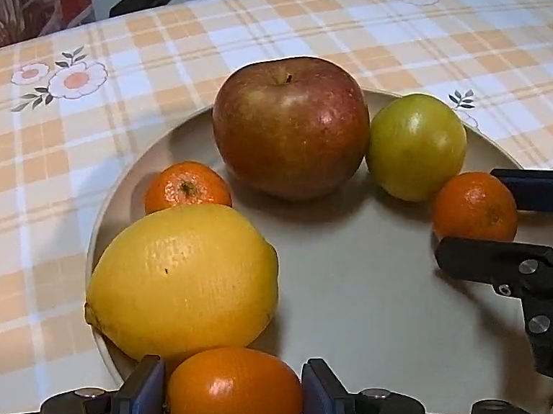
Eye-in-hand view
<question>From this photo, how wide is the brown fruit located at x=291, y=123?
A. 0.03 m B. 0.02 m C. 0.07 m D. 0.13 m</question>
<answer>C.</answer>
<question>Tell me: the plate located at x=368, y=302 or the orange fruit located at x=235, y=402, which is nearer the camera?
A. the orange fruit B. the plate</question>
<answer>A.</answer>
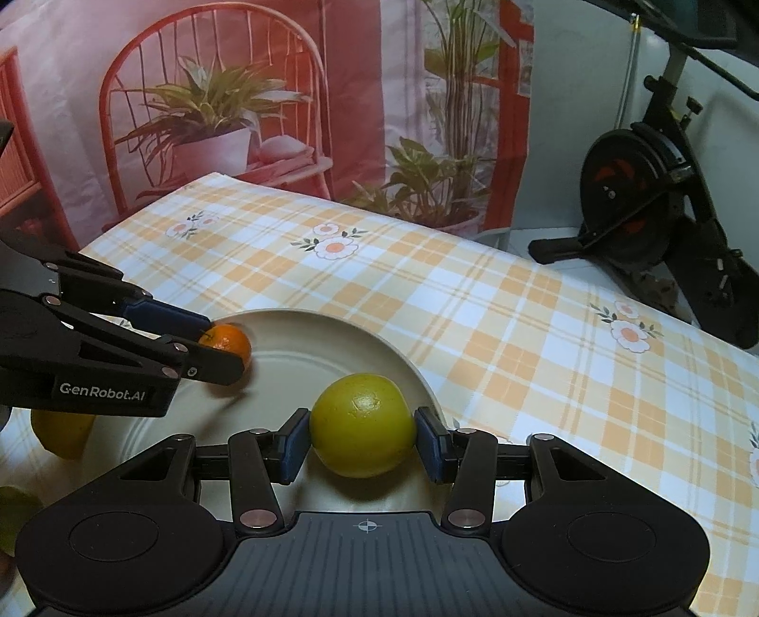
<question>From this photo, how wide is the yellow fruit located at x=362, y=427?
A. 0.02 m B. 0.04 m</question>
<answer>B.</answer>
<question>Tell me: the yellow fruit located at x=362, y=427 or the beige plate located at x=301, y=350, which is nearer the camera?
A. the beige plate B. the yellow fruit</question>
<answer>B.</answer>
